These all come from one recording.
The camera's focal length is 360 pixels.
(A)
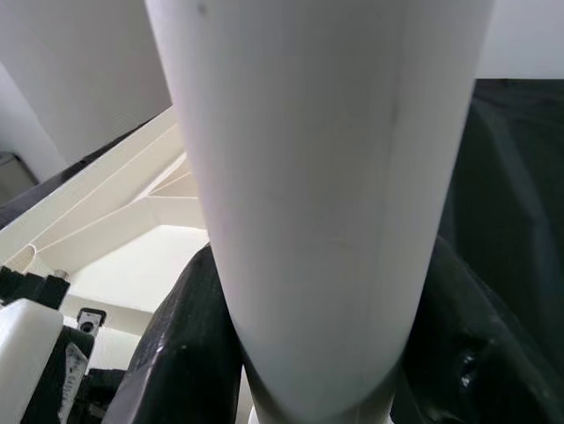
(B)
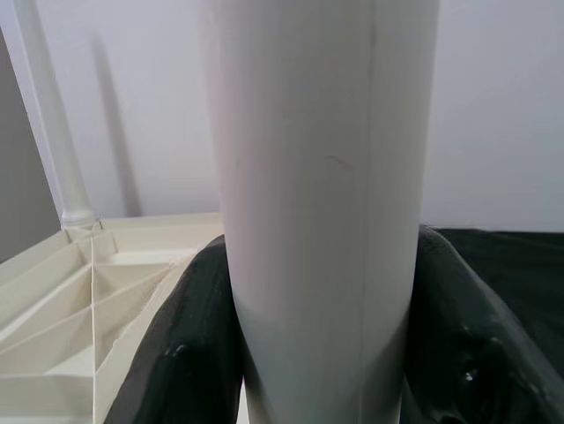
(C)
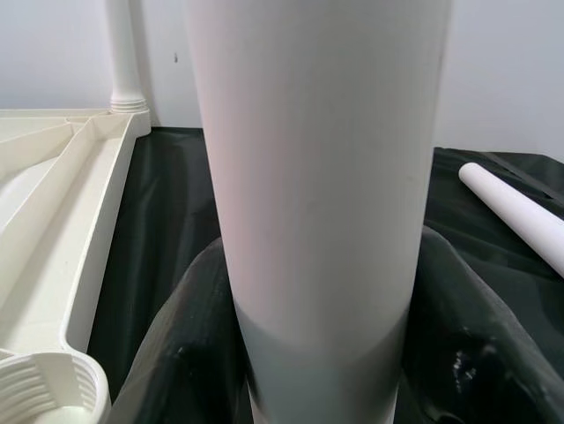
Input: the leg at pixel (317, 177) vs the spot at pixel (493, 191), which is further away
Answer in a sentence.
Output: I'd go with the spot at pixel (493, 191).
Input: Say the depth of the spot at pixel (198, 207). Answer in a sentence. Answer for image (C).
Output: That's 317 mm.
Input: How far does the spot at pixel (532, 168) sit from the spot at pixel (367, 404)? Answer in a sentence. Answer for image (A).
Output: The distance is about 332 mm.
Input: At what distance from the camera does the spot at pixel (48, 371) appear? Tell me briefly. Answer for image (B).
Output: Close to 277 mm.
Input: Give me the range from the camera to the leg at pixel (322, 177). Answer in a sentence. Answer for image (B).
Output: It's about 54 mm away.
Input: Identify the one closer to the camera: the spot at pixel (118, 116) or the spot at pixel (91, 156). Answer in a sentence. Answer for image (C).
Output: It's the spot at pixel (91, 156).
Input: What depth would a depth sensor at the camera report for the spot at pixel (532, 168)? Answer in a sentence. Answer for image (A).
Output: The camera is 315 mm from the spot at pixel (532, 168).
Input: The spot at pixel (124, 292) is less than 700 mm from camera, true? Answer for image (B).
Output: yes
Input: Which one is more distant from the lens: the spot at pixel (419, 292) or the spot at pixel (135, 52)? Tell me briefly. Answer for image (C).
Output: The spot at pixel (135, 52).
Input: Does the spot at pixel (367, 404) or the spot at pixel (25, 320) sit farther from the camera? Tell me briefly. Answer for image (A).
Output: Looks like the spot at pixel (25, 320).
